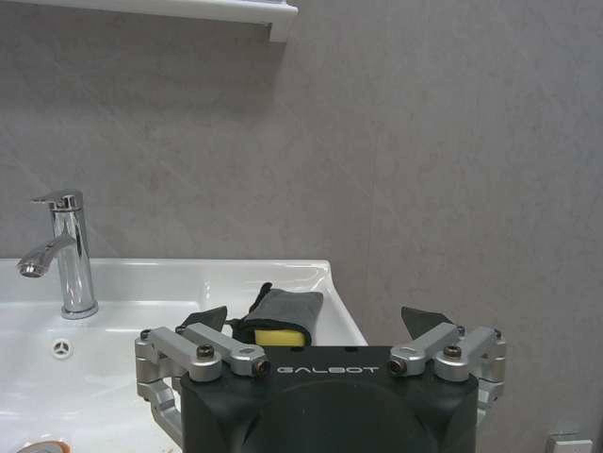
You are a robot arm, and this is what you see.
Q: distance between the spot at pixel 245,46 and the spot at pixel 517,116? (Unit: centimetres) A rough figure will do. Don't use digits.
fifty-one centimetres
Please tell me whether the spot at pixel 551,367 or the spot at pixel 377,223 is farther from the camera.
the spot at pixel 551,367
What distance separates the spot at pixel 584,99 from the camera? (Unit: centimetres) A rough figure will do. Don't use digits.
sixty-nine centimetres
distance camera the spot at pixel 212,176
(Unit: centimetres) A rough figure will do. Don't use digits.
sixty-three centimetres
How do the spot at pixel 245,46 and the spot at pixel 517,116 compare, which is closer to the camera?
the spot at pixel 245,46
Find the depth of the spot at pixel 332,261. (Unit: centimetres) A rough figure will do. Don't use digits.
sixty-nine centimetres
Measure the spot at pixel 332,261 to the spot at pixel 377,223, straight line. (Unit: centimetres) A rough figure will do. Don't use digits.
eleven centimetres
